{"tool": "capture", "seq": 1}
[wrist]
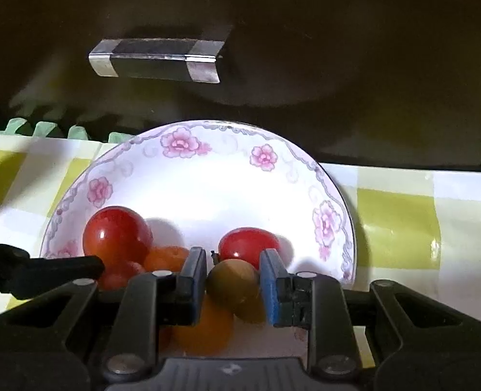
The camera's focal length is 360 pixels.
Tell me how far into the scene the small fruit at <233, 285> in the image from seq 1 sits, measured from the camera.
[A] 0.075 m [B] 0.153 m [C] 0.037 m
B
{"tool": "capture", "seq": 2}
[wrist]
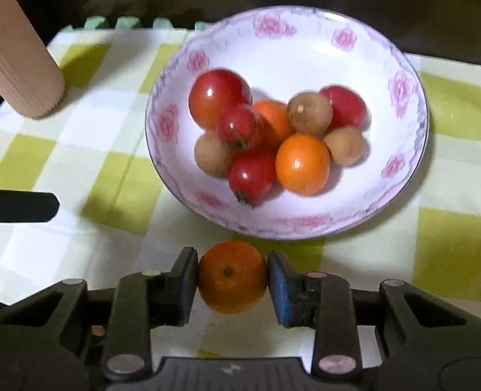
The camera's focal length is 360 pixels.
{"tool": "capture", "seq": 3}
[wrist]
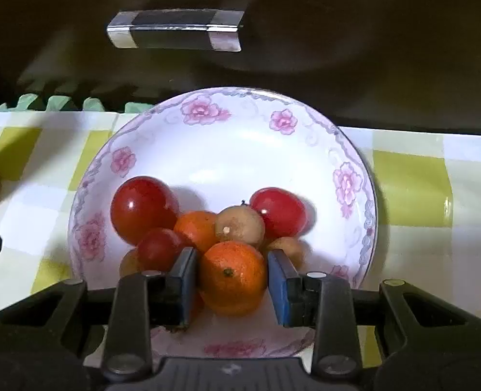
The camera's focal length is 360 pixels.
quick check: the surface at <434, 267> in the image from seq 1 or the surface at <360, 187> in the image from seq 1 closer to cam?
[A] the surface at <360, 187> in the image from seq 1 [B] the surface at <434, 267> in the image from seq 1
B
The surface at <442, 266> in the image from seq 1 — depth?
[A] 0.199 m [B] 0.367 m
A
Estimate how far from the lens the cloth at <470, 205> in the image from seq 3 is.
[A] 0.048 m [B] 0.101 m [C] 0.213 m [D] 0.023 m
C
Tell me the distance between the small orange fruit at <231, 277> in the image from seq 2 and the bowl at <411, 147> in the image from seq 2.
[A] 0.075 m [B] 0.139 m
B
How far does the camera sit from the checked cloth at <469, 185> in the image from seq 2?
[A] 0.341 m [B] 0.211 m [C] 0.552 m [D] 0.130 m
B
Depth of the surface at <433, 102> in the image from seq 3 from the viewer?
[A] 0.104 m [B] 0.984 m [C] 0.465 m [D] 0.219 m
D
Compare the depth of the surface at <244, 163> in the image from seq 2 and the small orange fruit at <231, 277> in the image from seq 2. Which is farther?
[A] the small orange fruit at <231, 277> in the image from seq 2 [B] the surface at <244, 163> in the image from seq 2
B
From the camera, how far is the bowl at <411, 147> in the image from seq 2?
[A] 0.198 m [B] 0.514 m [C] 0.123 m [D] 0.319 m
A
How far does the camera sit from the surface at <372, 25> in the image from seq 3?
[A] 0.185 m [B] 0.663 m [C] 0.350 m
A
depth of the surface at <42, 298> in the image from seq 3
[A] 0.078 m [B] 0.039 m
A
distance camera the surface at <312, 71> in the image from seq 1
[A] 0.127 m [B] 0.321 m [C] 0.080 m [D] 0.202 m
D
